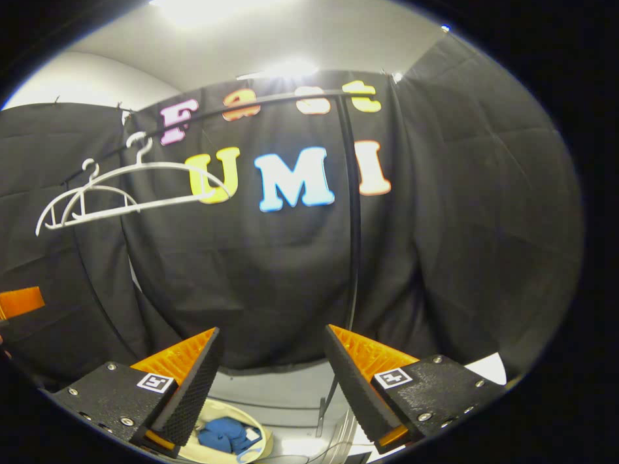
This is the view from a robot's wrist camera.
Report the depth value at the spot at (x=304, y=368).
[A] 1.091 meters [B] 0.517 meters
A
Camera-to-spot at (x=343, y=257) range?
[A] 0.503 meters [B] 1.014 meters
B
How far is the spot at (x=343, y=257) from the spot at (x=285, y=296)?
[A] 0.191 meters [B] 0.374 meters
B
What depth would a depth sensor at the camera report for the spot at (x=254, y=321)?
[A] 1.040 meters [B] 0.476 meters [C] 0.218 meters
A
